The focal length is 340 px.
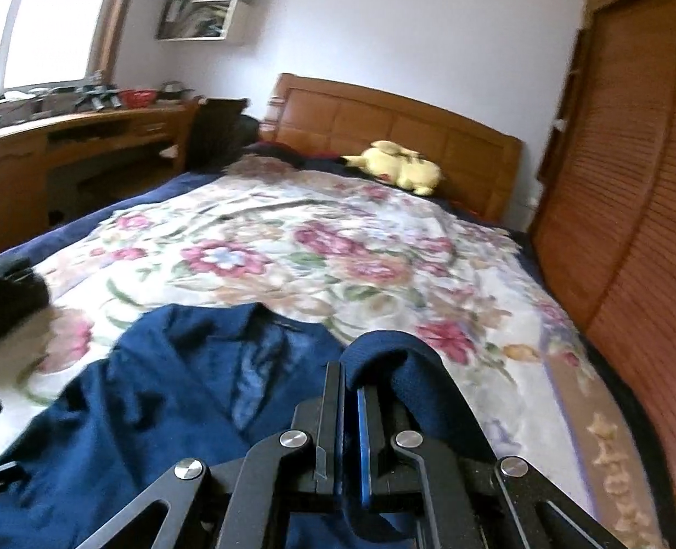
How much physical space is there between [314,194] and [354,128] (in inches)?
24.19

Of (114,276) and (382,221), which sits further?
(382,221)

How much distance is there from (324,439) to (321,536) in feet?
0.95

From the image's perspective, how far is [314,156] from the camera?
163.1cm

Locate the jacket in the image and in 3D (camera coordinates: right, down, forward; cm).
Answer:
[159, 406], at (-22.2, 16.1, 35.4)

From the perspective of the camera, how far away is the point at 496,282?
912 mm

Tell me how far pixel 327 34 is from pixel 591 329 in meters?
1.89

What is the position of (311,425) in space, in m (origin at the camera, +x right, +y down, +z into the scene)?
(-0.007, 0.040, 0.083)

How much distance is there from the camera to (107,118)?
1.10 m

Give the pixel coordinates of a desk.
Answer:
(49,148)

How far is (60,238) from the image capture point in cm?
62.2

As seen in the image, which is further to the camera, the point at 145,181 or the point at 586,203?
the point at 145,181

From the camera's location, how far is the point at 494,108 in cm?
155.7

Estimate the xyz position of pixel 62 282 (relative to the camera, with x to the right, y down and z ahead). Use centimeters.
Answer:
(-54.4, 1.0, 50.4)

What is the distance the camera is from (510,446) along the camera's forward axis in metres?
0.42

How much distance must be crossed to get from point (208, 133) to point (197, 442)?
1283 mm

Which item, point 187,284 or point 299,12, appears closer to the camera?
point 187,284

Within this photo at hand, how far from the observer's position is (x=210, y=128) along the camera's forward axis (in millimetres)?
1269

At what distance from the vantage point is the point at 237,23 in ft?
4.92
